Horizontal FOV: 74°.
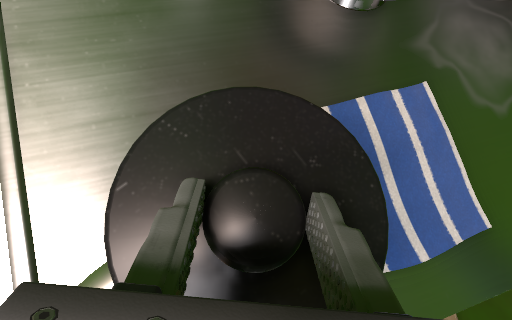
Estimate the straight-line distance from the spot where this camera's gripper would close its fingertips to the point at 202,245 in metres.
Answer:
0.03

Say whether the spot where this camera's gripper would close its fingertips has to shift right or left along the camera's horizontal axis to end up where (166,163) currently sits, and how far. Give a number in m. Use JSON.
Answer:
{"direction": "left", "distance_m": 0.046}

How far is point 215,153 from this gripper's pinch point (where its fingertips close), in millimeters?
35

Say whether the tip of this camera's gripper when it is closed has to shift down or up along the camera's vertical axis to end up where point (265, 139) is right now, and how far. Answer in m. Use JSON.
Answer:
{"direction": "up", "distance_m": 0.032}

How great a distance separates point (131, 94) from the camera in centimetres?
34.5

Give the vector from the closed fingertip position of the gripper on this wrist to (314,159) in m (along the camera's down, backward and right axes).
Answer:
(-0.021, -0.018, 0.031)

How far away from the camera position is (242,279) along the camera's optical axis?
165mm

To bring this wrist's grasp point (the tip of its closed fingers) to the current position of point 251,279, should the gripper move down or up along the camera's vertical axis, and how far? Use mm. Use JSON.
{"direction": "down", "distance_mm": 37}

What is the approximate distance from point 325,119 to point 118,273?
0.13 meters

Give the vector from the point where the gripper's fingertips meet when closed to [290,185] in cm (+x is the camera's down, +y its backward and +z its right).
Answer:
(-0.9, -0.1, 1.7)

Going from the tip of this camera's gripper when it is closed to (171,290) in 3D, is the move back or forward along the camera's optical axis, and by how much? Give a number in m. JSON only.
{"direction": "back", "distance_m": 0.072}

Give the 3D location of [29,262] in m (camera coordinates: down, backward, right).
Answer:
(0.085, -0.283, -0.189)

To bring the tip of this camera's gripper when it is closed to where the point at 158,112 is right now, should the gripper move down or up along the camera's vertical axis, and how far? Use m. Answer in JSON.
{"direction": "up", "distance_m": 0.069}

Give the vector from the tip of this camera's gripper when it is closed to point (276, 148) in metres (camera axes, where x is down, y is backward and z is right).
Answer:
(-0.027, -0.017, 0.011)

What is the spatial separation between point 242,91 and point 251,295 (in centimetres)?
10.6

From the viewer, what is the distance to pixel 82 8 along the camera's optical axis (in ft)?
1.18

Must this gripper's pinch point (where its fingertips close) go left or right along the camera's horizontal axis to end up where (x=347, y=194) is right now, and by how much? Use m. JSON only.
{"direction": "right", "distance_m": 0.048}

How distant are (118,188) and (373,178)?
13.3 centimetres

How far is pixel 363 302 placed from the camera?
3.85 inches

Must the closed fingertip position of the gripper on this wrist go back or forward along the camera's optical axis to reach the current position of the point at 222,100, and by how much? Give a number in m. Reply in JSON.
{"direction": "forward", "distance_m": 0.021}
